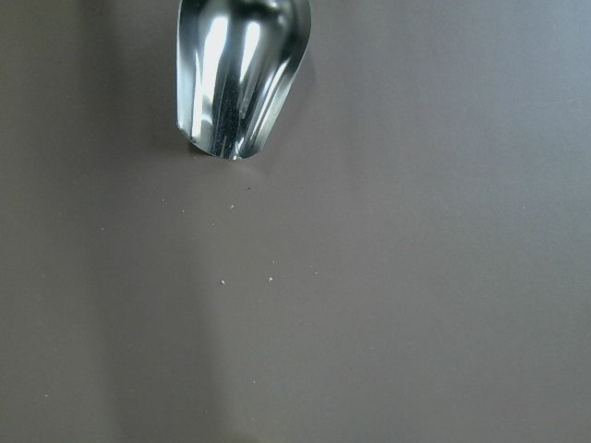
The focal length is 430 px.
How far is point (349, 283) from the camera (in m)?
0.356
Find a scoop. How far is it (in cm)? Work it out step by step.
Pixel: (238, 75)
Opposite edges: (175, 80), (294, 80)
Apparent size = 294 - 175 = 119 px
Actual size ≈ 8.8 cm
Distance = focal length · actual size / apparent size = 430 · 8.8 / 119 = 31.8 cm
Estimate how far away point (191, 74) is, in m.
0.318
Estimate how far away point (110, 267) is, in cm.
34.9
